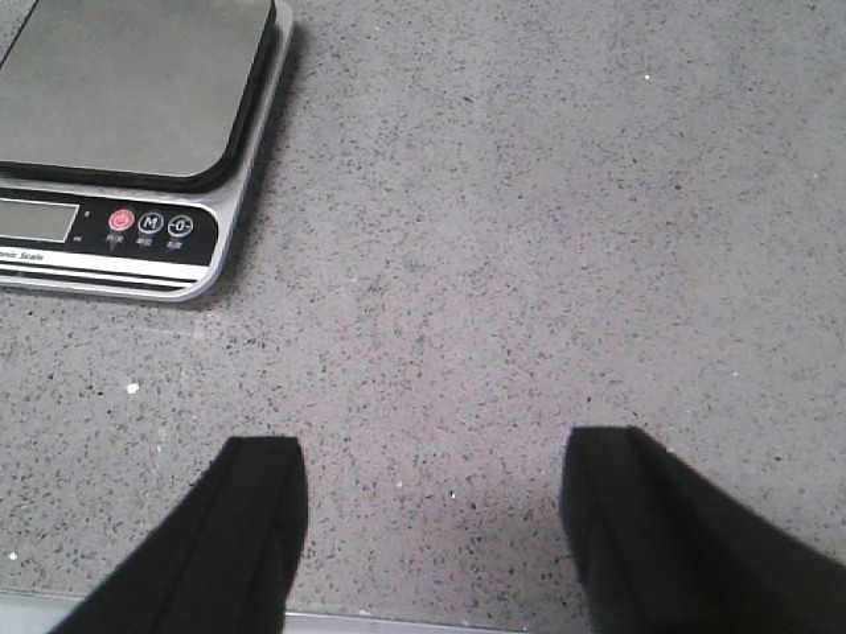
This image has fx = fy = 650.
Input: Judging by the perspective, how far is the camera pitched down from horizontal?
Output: 63°.
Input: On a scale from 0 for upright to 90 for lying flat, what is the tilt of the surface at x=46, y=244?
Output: 86°.
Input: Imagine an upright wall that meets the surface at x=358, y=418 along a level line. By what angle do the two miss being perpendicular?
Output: 0°.
